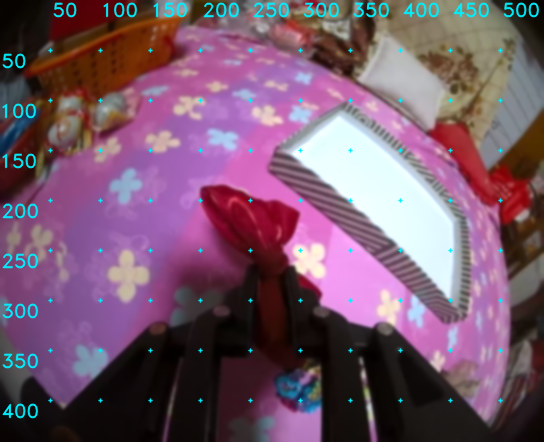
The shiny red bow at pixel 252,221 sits 4.4 in from the camera.
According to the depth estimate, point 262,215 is 4.6 in from the camera.
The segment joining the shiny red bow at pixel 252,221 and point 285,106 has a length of 10.7 in.
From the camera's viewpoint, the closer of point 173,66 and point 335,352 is point 335,352.
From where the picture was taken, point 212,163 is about 8.3 in away.
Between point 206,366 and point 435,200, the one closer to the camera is point 206,366.
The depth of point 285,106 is 12.0 in.
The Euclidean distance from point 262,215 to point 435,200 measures 15.0 in.
